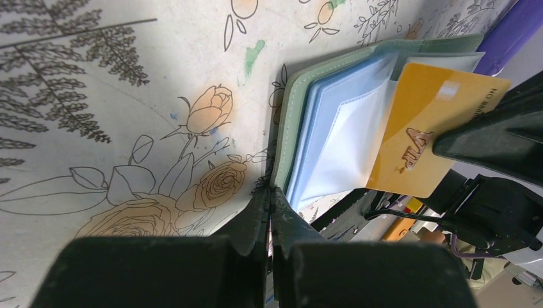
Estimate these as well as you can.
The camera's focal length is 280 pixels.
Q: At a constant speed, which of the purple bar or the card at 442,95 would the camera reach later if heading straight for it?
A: the purple bar
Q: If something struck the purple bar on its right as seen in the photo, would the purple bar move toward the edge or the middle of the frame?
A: the middle
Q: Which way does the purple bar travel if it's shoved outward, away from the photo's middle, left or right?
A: right
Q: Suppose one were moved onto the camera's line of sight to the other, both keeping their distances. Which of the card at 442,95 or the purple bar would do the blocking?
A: the card
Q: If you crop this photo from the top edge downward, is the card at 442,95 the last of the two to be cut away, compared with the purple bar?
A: yes
